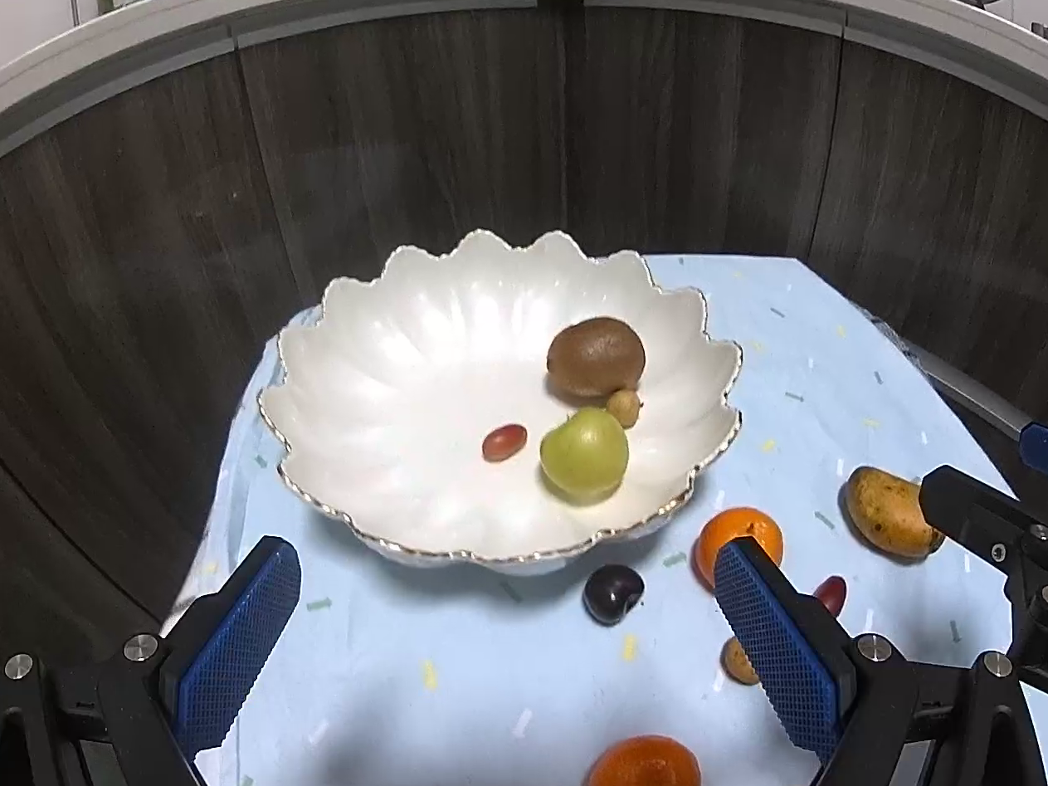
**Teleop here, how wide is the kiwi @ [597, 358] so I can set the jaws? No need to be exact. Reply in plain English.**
The kiwi @ [597, 358]: about 6 centimeters.

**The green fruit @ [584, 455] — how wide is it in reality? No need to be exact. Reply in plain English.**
5 centimeters or so.

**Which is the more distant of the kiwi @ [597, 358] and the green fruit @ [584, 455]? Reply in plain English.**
That would be the kiwi.

